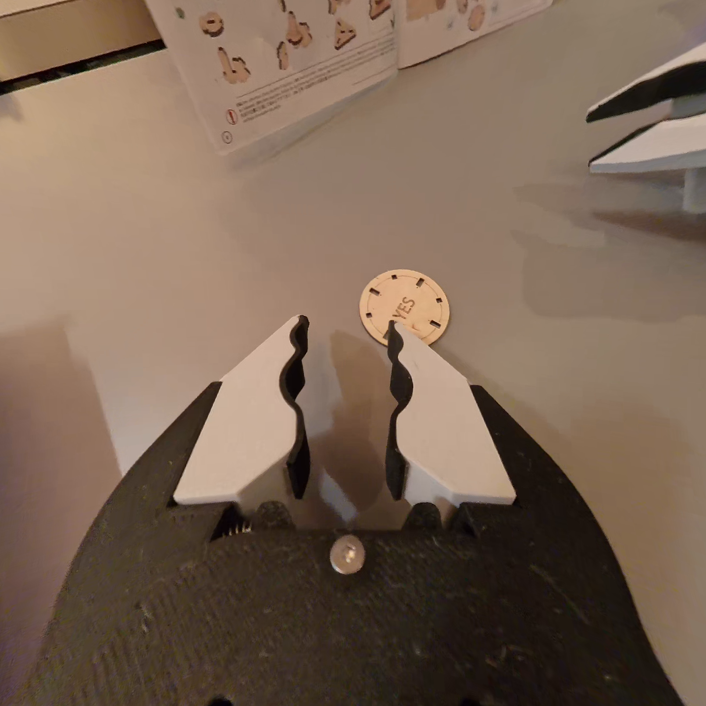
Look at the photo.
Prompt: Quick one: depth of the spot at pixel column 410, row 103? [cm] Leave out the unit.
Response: 24.0

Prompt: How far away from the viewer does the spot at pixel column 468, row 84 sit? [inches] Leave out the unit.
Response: 9.7

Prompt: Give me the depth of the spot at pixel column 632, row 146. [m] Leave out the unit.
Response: 0.148

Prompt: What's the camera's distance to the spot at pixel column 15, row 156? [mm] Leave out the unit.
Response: 214

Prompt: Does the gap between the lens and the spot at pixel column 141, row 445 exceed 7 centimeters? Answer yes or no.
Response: yes

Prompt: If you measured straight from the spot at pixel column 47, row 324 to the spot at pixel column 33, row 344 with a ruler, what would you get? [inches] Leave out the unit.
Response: 0.5

